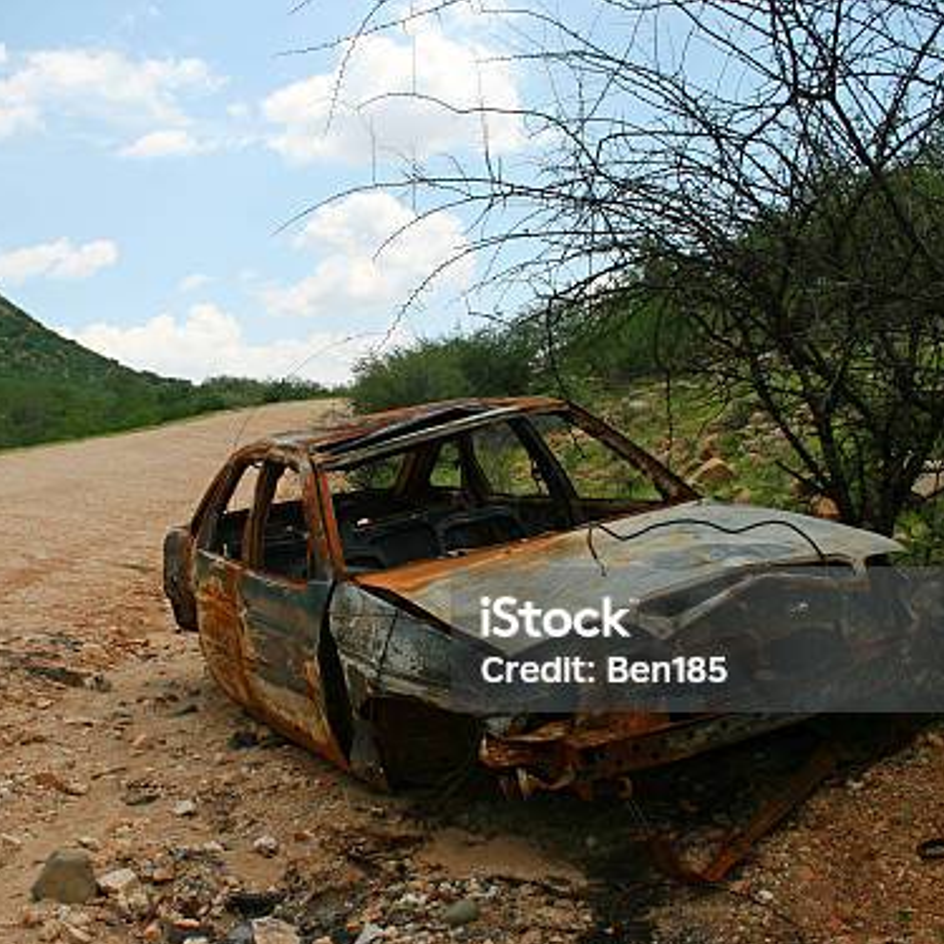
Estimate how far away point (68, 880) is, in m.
4.750
